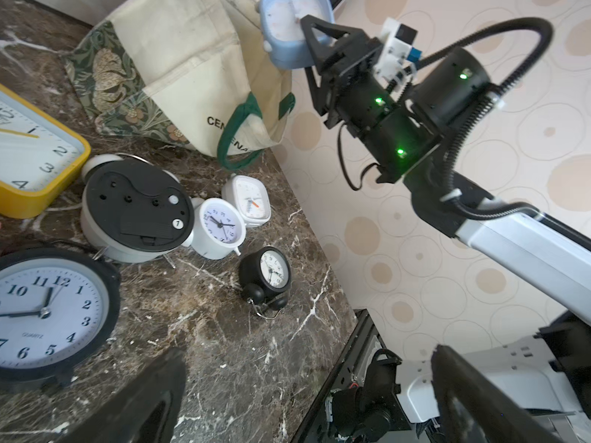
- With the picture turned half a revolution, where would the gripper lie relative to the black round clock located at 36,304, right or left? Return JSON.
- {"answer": "left"}
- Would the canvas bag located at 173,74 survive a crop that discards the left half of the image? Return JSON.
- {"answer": "no"}
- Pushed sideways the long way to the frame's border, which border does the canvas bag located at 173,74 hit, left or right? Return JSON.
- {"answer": "right"}
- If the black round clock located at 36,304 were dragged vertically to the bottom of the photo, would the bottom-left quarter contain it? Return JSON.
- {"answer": "yes"}
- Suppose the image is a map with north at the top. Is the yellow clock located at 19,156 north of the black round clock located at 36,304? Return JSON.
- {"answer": "yes"}
